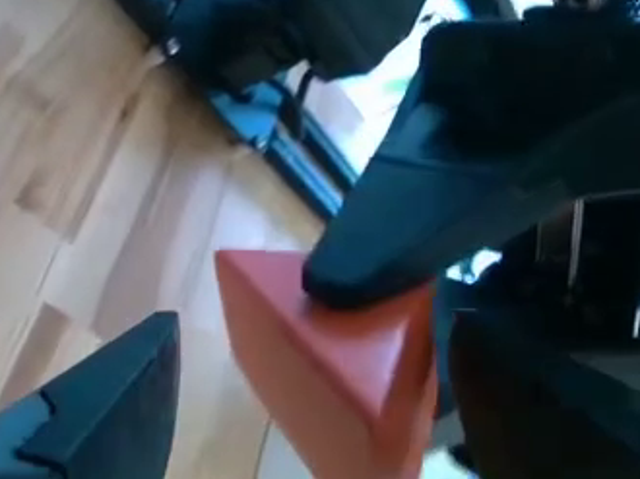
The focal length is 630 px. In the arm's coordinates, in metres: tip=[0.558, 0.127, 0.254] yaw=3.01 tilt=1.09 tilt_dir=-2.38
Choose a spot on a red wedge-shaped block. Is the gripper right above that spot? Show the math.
Red wedge-shaped block: at (338, 365)
Where the gripper would land: (322, 335)
Error right in the image: about -0.018 m, after correcting for the viewing angle (in raw pixels, the point is right of the landing spot)
Error up in the image: about -0.010 m
Image right, in the arm's axes = (cos(yaw), sin(yaw)) = (cos(3.01), sin(3.01)) = (-0.991, 0.131)
Image up, in the arm's axes = (-sin(yaw), cos(yaw)) = (-0.131, -0.991)
Move = error right * image right + error up * image up = -0.018 * (-0.991, 0.131) + (-0.010) * (-0.131, -0.991) = (0.019, 0.008) m
Target = tip + move = (0.558, 0.127) + (0.019, 0.008) = (0.577, 0.135) m
Distance to move = sqrt(0.019^2 + 0.008^2) = 0.021 m
Lined up (within 0.02 m)? 0.021 >= 0.02, so no
